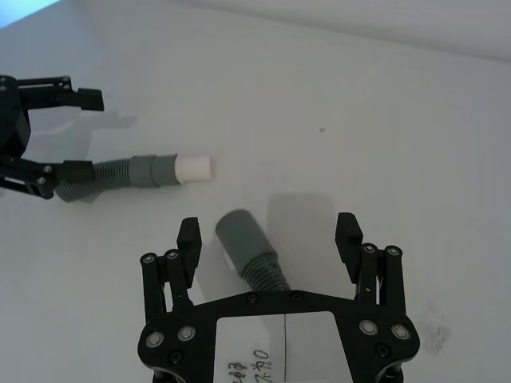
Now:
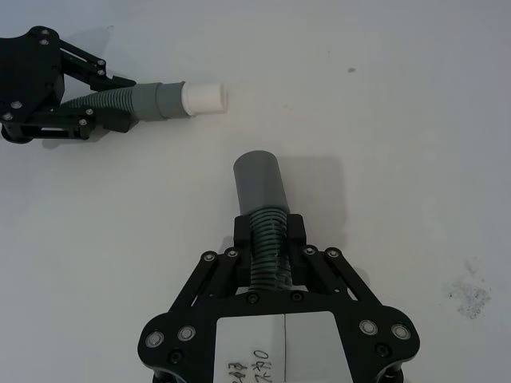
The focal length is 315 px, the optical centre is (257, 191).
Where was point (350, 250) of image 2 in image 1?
hidden
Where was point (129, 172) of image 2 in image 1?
[129, 235]
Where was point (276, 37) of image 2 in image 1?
[255, 108]
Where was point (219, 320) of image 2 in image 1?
on the gripper
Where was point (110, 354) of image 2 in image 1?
out of view
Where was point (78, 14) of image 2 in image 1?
hidden
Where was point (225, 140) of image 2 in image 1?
[214, 202]
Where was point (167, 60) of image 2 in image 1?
[160, 131]
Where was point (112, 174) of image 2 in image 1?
[113, 237]
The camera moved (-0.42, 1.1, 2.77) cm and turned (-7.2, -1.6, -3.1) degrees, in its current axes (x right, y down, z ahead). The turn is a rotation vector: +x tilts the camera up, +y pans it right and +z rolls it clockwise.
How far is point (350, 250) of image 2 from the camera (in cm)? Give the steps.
Match in image 1: hidden, so can't triangulate
Depth by eye ≈ 16.5 cm
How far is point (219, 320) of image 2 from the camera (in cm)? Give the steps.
Match in image 1: it moves with the camera, so can't triangulate
Depth by eye ≈ 10.6 cm
